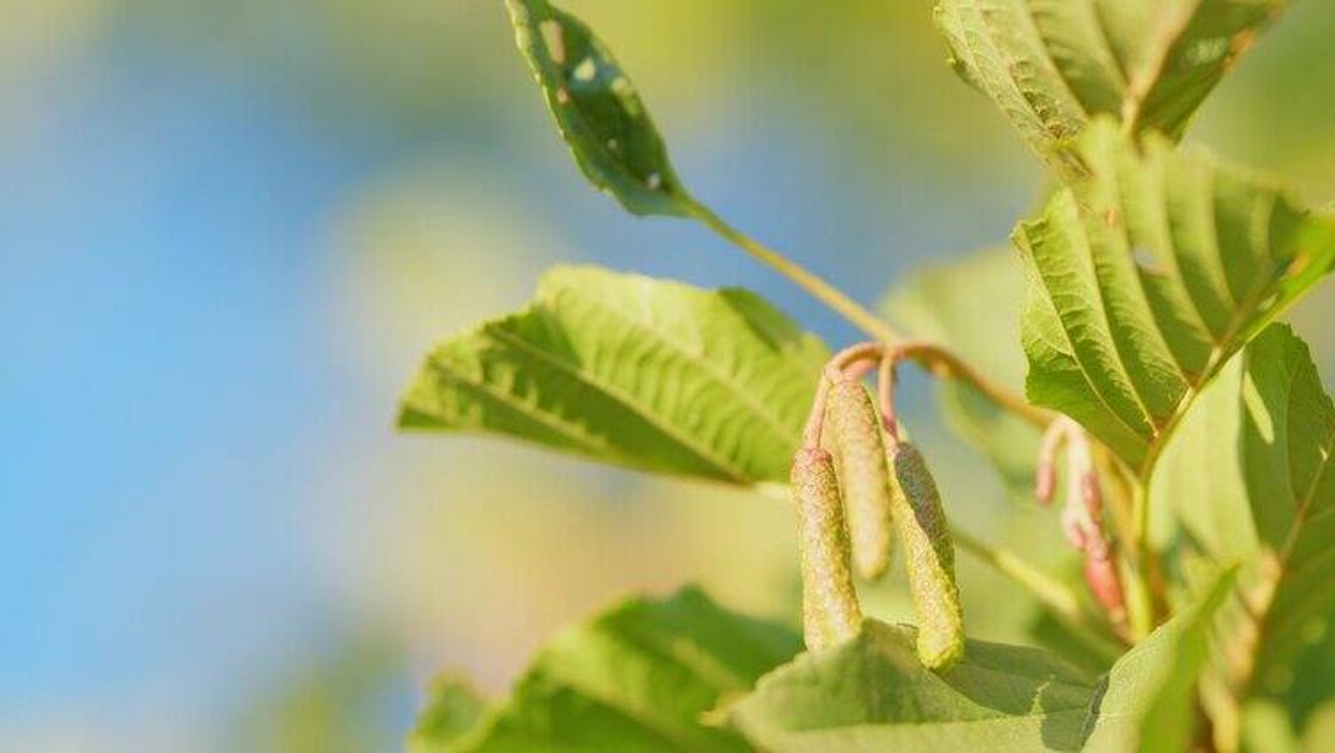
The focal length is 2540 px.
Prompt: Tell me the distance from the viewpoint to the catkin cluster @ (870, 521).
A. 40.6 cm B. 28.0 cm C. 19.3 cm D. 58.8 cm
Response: B

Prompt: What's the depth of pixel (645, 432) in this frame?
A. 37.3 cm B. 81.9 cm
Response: A

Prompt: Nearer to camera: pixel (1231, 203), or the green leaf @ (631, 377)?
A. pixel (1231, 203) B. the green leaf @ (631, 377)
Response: A

